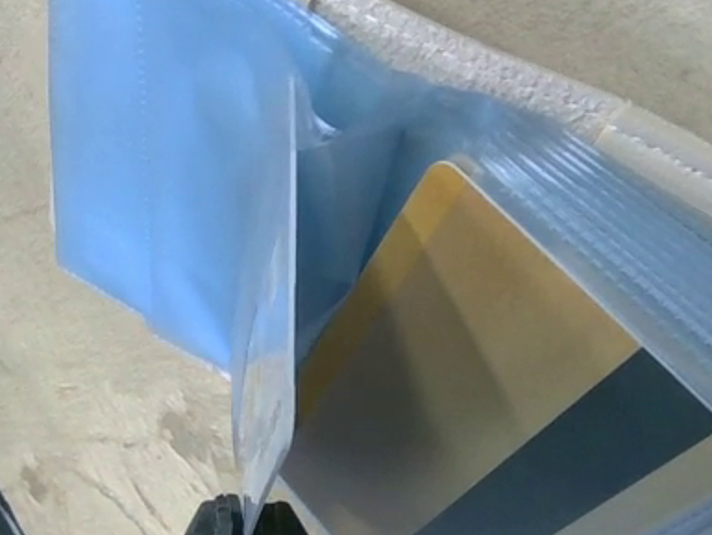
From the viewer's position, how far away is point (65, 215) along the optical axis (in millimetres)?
187

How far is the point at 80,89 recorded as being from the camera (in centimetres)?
17.3

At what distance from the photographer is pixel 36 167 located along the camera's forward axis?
199mm

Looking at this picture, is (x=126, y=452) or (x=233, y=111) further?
(x=126, y=452)

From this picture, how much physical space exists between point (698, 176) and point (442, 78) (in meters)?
0.04

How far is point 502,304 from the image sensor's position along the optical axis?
127 millimetres

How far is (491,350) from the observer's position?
0.13m

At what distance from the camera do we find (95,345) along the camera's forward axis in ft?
0.69

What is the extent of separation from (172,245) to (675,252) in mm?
106

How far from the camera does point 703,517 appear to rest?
0.391 feet

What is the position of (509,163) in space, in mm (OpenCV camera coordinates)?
(23, -16, 128)

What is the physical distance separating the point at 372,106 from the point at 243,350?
0.193 ft

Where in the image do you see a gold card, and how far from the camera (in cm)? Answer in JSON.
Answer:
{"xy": [498, 384], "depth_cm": 13.0}

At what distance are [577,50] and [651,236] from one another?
0.03 metres

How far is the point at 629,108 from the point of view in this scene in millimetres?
128

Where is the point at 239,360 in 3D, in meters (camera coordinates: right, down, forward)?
(-0.026, 0.020, 0.174)

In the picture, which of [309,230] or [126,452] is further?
[126,452]

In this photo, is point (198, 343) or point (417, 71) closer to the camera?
point (417, 71)
